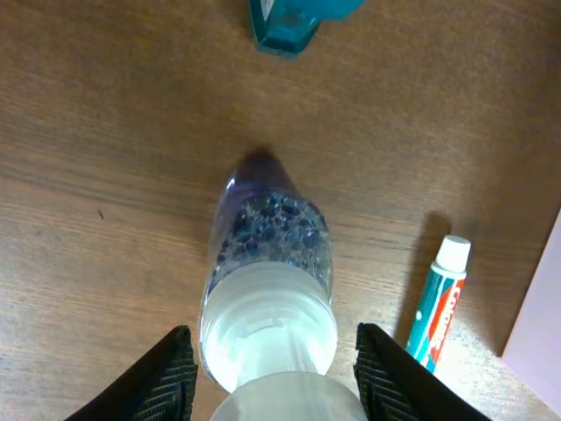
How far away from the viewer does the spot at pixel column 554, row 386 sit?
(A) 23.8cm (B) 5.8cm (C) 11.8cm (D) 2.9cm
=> A
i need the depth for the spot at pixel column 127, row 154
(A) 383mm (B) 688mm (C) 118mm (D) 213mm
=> D
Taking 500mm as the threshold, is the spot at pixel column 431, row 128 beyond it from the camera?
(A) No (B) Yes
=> A
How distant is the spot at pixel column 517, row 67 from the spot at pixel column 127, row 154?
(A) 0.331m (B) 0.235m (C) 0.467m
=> B
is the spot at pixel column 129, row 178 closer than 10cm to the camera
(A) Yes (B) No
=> B
